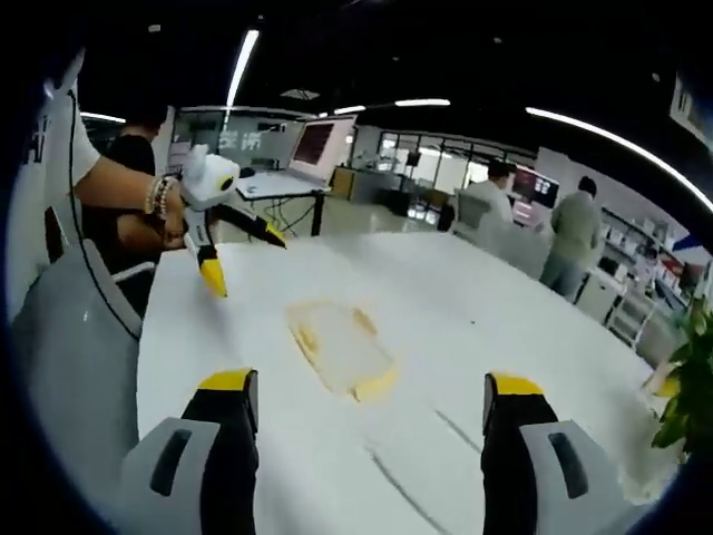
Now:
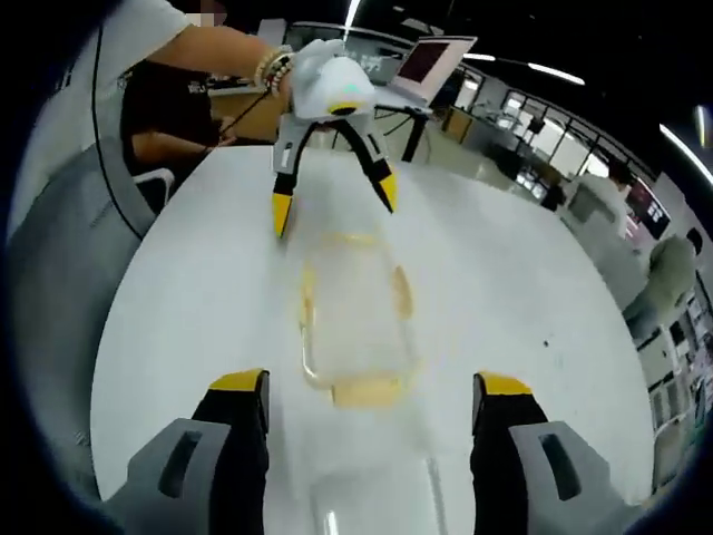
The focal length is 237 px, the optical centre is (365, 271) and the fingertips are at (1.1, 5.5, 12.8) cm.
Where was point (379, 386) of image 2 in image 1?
[376, 382]
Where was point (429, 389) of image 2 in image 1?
[408, 373]
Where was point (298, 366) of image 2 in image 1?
[318, 389]
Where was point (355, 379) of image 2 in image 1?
[358, 385]
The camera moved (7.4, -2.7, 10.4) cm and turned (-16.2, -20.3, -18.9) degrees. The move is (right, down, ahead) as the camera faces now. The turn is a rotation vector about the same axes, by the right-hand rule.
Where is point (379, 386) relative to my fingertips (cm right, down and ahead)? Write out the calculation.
In image 1: (376, 382)
Lens distortion: small
With the camera's turn undone = (376, 382) rotated by (16.2, 20.3, 18.9) degrees = (433, 324)
Parallax in y = 324 − 386 = -62 px
Pixels from centre = 324 − 271 = 53 px
Depth = (focal length × move down − pixels from centre × move ahead) ÷ parallax = (237 × (-2.7) − 53 × 10.4) ÷ (-62) = (-639.9 − 551.2) ÷ (-62) = -1191.1 ÷ (-62) = 19.2 cm
Right of the camera ≈ 1.3 cm
Down from the camera ≈ 10.1 cm
From the fingertips = (right, down, depth) − fingertips = (1.3, 10.1, 19.2) − (1.1, 5.5, 12.8) = (0.2, 4.6, 6.4) cm
Is that point where the fingertips would close? no
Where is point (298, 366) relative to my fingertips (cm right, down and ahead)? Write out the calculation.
In image 1: (318, 389)
Lens distortion: small
With the camera's turn undone = (318, 389) rotated by (16.2, 20.3, 18.9) degrees = (381, 307)
Parallax in x = 381 − 298 = 83 px
Pixels from centre = 381 − 365 = 16 px
Depth = (focal length × move right − pixels from centre × move ahead) ÷ parallax = (237 × 7.4 − 16 × 10.4) ÷ 83 = (1753.8 − 166.4) ÷ 83 = 1587.4 ÷ 83 = 19.1 cm
Right of the camera ≈ -5.9 cm
Down from the camera ≈ 8.3 cm
From the fingertips = (right, down, depth) − fingertips = (-5.9, 8.3, 19.1) − (1.1, 5.5, 12.8) = (-7.0, 2.8, 6.3) cm
Is that point where the fingertips would close? no
